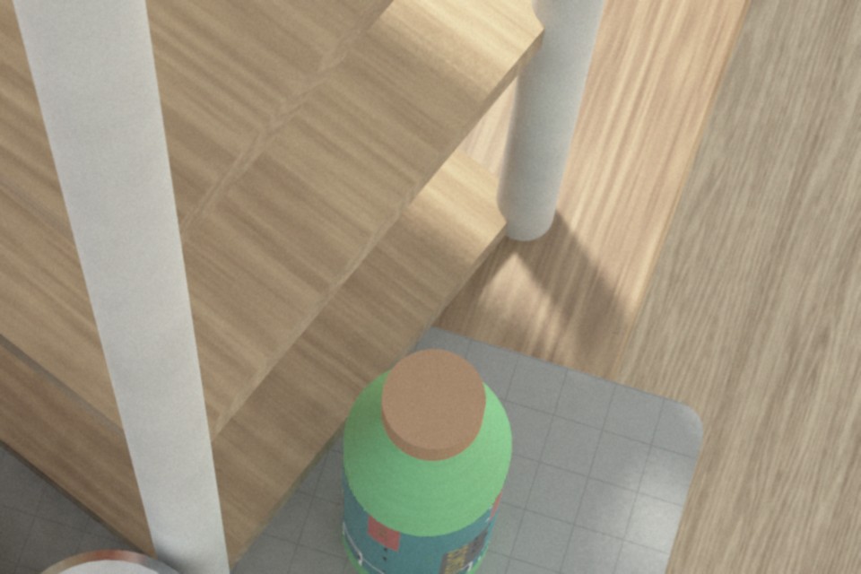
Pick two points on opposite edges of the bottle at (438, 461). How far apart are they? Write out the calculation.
Physical size ≈ 5.0 cm
Edges: (342, 459), (508, 464)
Size in the image = √((508 - 342)² + (464 - 459)²) = 166 px
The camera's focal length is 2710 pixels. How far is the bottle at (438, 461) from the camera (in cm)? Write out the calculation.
Distance = focal length · physical size / size in the image = 2710 · 5.0 / 166 = 81.6 cm
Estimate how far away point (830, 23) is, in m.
1.970
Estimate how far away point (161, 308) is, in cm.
58.0
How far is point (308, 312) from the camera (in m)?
0.761
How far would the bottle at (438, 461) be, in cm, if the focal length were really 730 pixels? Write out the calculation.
Distance = focal length · physical size / size in the image = 730 · 5.0 / 166 = 22.0 cm
